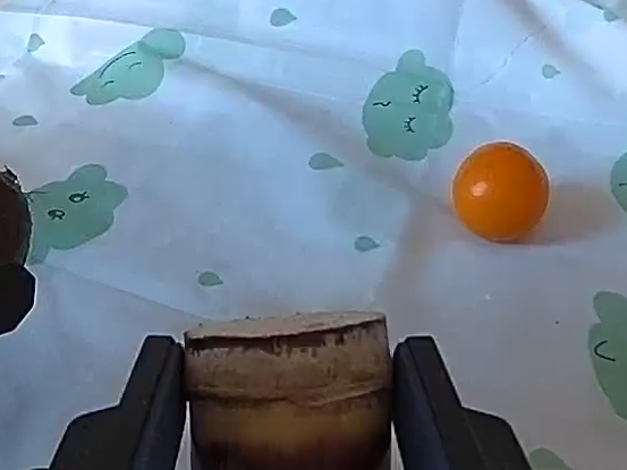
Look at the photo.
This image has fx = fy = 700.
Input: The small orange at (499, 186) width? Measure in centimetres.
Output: Approximately 4 cm.
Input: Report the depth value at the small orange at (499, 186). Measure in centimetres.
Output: Approximately 24 cm.
